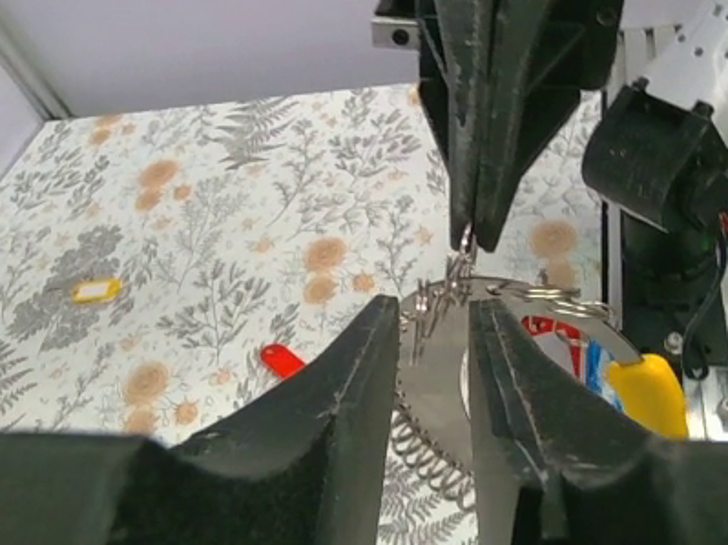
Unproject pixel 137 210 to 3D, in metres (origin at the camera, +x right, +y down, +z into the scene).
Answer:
(-0.235, -0.066, 0.773)

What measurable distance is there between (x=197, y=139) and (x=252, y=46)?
0.13 meters

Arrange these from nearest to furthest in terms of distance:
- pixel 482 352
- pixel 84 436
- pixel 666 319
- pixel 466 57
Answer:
pixel 84 436 < pixel 482 352 < pixel 466 57 < pixel 666 319

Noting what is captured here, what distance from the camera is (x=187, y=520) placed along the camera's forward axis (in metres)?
0.04

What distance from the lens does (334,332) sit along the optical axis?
58.6 cm

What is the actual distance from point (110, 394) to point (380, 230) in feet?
0.86

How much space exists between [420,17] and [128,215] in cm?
62.5

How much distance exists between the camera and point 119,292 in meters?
0.70

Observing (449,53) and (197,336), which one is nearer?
(449,53)

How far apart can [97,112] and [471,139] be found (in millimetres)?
938

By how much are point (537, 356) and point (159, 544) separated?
0.241ft

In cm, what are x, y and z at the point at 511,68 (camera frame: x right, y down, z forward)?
(3.5, -4.9, 16.3)

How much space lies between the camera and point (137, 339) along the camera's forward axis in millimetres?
650

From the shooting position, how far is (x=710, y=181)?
40.5 cm

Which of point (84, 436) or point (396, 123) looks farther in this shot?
point (396, 123)

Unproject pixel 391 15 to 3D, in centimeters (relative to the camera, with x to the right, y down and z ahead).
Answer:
(0.9, -8.4, 22.6)

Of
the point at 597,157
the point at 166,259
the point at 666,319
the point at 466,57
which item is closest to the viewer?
the point at 466,57

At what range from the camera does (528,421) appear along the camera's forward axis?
82 mm

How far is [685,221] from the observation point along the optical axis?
0.43m

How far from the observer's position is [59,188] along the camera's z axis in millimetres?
845

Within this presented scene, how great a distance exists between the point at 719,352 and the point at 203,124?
0.62 m

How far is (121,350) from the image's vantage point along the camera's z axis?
0.65 metres
